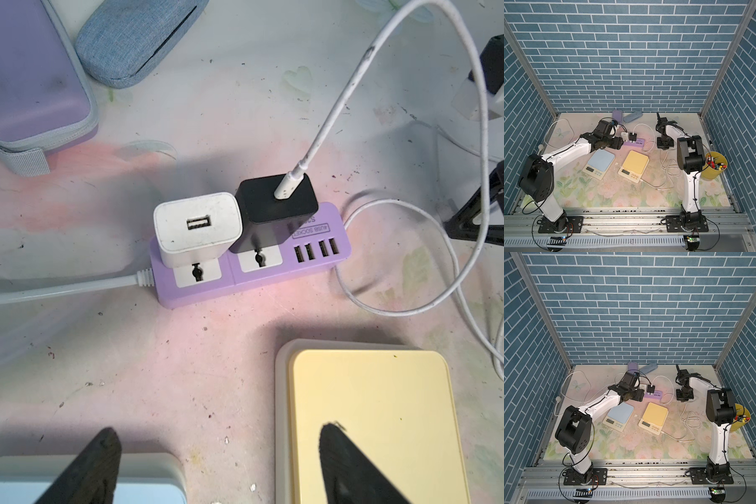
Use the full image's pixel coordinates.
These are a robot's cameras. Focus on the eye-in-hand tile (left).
The approach depth from the fingertips to the black adapter at x=274, y=205 is about 4 inches.
The gripper's remaining advance to be level with the purple power strip at x=260, y=281 is 5 inches.
The axial distance from the jaws to the white USB adapter at x=195, y=227 is 3 inches.
Measured against the claw, the black adapter at x=274, y=205 lies right.
In the gripper's camera frame, the direction toward the black adapter at x=274, y=205 is up.
